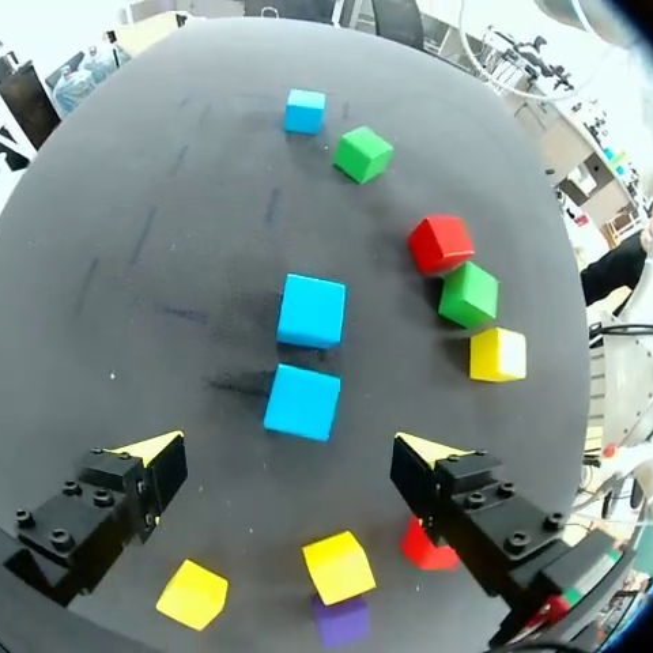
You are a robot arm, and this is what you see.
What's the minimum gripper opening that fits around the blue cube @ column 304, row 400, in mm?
31
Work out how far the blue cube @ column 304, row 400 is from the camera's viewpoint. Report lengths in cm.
12.9
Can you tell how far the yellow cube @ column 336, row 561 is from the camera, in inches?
4.4
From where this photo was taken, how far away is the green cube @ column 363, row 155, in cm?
17.0
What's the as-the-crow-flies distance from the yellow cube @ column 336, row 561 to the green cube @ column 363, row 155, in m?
0.252
